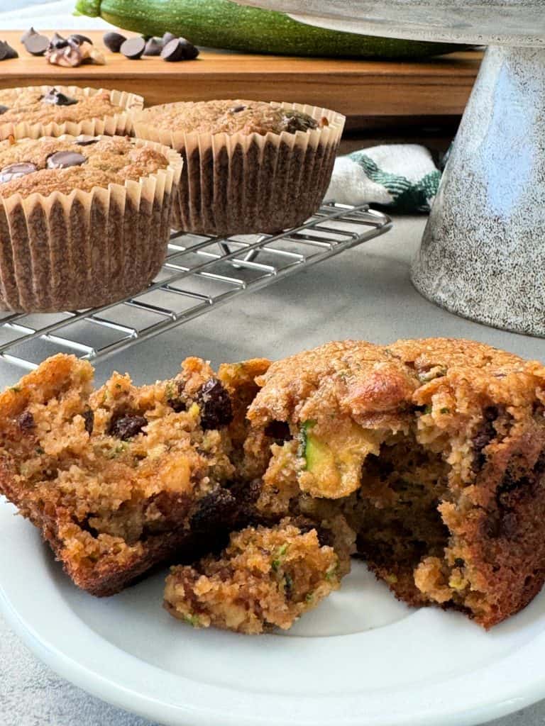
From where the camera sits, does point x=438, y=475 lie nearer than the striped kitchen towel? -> Yep
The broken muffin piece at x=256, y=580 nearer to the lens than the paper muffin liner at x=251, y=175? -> Yep
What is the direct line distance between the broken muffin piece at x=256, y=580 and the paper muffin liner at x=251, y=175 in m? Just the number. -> 0.215
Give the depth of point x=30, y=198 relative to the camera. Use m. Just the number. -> 0.430
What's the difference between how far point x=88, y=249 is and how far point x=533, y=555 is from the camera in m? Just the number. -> 0.110
